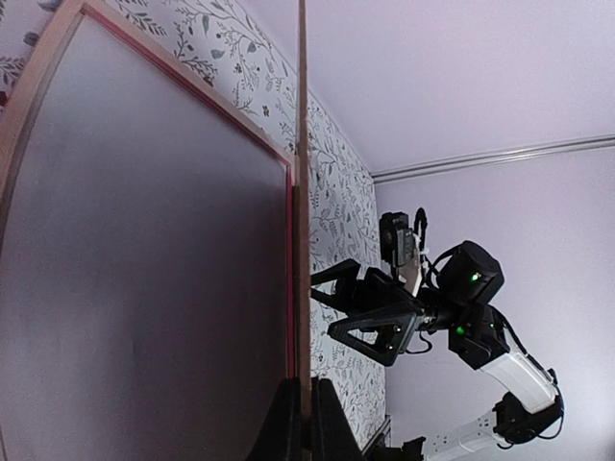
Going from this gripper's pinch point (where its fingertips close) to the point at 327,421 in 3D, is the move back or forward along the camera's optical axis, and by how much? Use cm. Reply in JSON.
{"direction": "back", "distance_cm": 2.6}

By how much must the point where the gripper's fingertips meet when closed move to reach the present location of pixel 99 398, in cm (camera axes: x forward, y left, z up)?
(6.1, 12.6, -5.4)

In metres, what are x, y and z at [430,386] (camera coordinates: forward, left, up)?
(0.802, -0.357, -0.453)

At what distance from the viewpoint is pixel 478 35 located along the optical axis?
0.455 m

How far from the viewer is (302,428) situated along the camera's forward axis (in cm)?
6.7

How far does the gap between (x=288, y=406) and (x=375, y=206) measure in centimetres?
89.4

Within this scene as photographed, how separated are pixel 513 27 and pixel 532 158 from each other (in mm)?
540

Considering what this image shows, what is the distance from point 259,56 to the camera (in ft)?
1.370

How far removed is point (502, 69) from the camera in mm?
534

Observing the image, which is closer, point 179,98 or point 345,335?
point 179,98

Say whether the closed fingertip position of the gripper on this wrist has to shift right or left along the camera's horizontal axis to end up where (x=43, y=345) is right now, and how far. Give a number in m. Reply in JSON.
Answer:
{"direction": "left", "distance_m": 0.145}

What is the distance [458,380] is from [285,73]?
2.845 ft

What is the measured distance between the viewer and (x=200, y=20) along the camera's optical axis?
30.2 cm

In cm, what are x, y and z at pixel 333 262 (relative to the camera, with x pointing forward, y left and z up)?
(56.4, -5.1, -6.4)

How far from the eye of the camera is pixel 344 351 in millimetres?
555

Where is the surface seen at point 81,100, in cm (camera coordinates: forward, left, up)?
(17.3, 14.9, 8.4)

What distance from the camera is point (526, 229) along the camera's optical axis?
0.799 metres

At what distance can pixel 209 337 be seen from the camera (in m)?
0.256

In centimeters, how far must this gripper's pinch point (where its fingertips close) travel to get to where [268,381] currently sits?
25.8

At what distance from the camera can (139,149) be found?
222 millimetres

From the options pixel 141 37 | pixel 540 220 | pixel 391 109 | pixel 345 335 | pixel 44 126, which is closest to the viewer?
pixel 44 126

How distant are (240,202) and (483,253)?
0.289m

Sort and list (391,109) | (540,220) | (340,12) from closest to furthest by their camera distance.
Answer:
(340,12) < (391,109) < (540,220)

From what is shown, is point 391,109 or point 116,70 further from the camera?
point 391,109

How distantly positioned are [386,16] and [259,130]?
0.975 ft

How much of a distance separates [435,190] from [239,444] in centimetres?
88.4

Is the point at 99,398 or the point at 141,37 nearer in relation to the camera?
the point at 99,398
